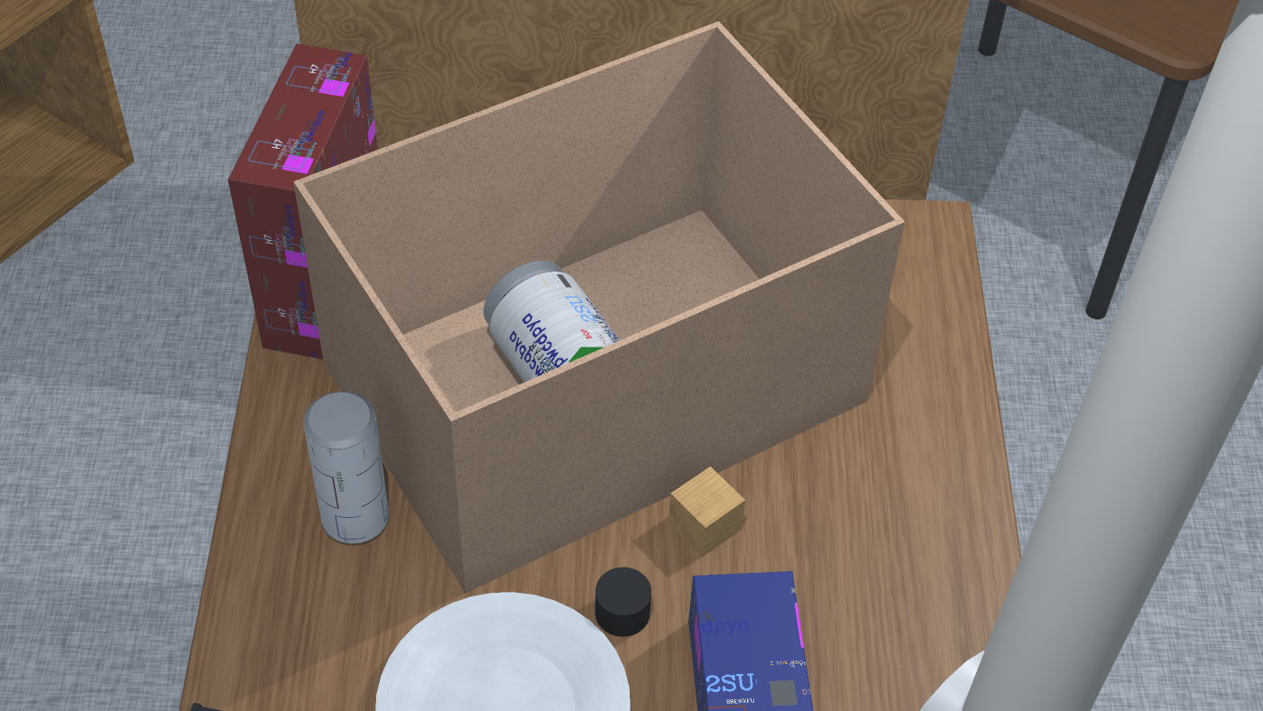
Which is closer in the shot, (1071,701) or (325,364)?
(1071,701)

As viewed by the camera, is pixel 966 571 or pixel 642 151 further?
pixel 642 151

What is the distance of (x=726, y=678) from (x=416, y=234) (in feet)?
1.474

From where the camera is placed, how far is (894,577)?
1.412 metres

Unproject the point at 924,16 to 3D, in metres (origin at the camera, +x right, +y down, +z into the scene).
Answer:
(0.288, -0.333, 1.773)

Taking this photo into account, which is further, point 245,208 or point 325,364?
point 325,364

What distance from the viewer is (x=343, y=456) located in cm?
132.3

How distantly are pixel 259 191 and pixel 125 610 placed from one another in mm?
910

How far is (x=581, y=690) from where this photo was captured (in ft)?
4.379

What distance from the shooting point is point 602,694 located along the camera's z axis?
132.7cm

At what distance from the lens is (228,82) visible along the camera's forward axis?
2703 millimetres

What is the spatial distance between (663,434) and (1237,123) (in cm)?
72.9

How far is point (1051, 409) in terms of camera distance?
7.724 feet

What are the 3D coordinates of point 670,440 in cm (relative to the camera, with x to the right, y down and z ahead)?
(3.0, 6.6, 139.5)

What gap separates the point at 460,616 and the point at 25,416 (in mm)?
1145

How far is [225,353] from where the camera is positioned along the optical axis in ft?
7.794

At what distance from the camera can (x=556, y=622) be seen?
1.362m

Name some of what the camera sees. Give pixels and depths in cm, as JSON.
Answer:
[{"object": "box", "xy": [281, 153], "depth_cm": 140.0}, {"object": "cap", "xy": [622, 602], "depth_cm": 135.4}]
